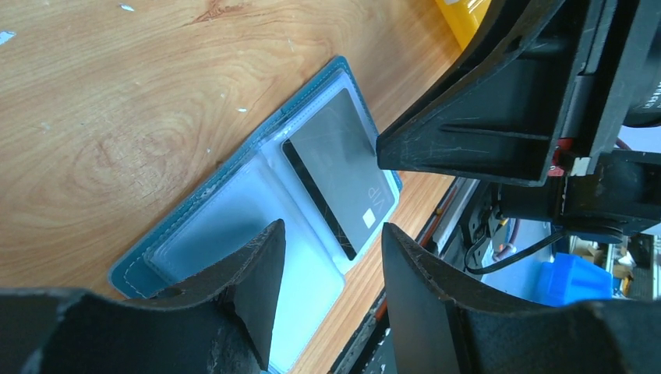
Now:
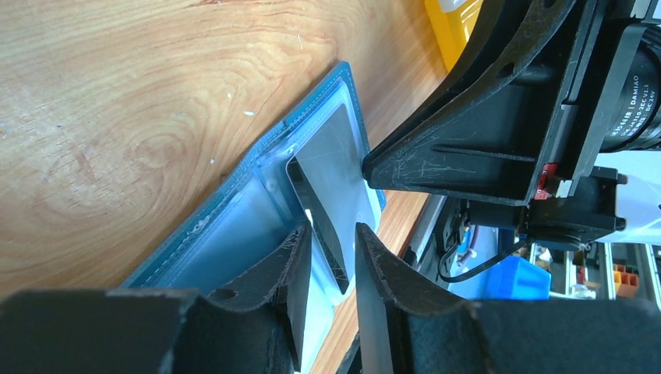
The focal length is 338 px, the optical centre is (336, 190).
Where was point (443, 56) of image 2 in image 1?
[460, 46]
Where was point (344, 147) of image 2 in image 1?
[337, 137]
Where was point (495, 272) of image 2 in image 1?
[546, 271]
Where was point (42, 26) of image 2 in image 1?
[69, 51]
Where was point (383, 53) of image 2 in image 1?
[385, 49]
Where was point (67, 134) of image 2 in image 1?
[89, 129]
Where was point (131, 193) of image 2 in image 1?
[139, 175]
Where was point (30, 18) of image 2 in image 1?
[60, 47]
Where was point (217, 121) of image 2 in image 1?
[212, 117]
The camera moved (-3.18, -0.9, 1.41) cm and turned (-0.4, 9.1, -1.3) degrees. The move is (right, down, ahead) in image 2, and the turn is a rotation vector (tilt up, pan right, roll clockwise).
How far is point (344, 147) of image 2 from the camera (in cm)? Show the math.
In image 1: (337, 137)
Lens distortion: small
With the camera's turn undone = (337, 137) rotated by (0.4, -9.1, 1.3) degrees = (284, 133)
Shift in x = 284 - 344 = -60 px
Pixels from centre = 284 - 336 = -52 px
Depth = (focal length * move right - pixels from centre * move ahead) / shift = (338 * (-3.18) - (-52) * 1.41) / (-60) = (-1074.84 - (-73.32)) / (-60) = -1001.52 / (-60) = 16.7 cm
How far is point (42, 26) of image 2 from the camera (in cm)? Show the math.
In image 1: (69, 51)
Lens distortion: small
With the camera's turn undone = (69, 51) rotated by (0.4, -9.1, 1.3) degrees = (-29, 18)
Shift in x = -29 - 42 = -71 px
Pixels from centre = -29 - 336 = -365 px
Depth = (focal length * move right - pixels from centre * move ahead) / shift = (338 * (-3.18) - (-365) * 1.41) / (-71) = (-1074.84 - (-514.65)) / (-71) = -560.19 / (-71) = 7.9 cm
